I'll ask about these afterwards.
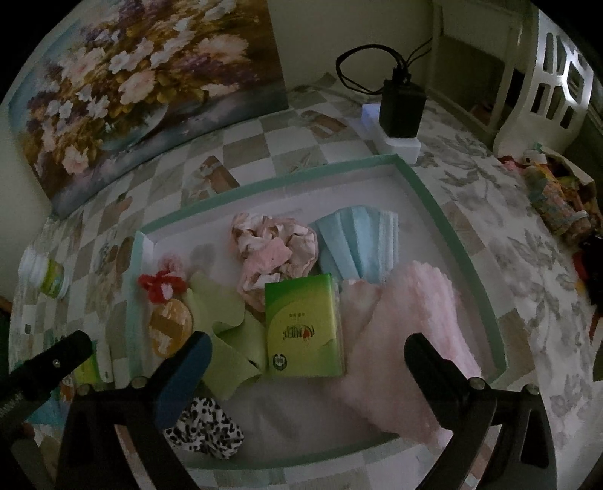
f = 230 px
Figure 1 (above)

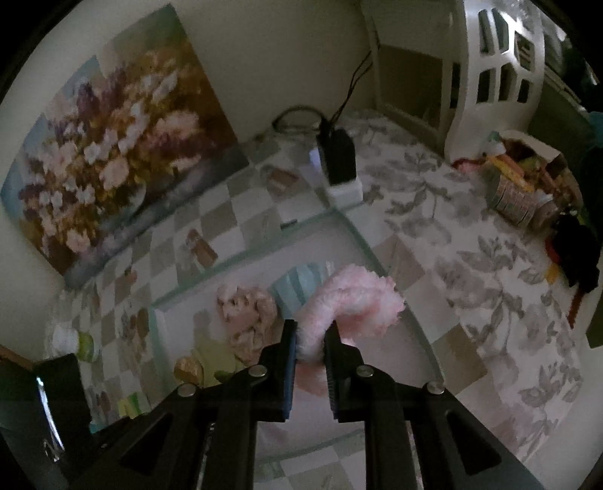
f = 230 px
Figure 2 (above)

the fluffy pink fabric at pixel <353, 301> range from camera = 0.12 meters
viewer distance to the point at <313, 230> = 0.29 meters
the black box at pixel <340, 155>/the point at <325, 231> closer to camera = the black box at pixel <340, 155>
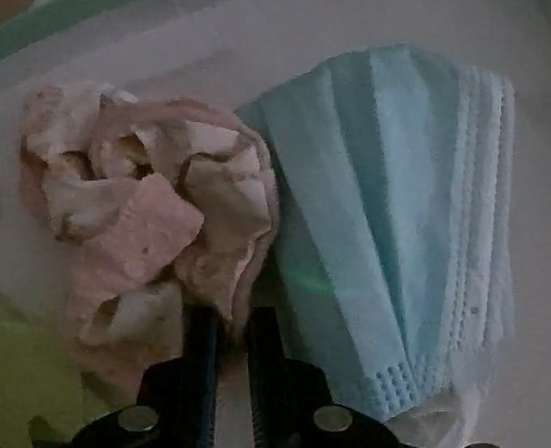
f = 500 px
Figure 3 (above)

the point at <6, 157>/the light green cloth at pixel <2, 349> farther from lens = the point at <6, 157>
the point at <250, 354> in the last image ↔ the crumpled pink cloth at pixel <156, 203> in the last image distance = 0.04 meters
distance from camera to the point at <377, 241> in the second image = 0.28 meters
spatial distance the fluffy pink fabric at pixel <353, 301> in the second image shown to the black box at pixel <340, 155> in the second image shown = 0.20 meters
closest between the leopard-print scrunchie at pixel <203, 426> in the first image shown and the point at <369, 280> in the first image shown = the leopard-print scrunchie at pixel <203, 426> in the first image shown
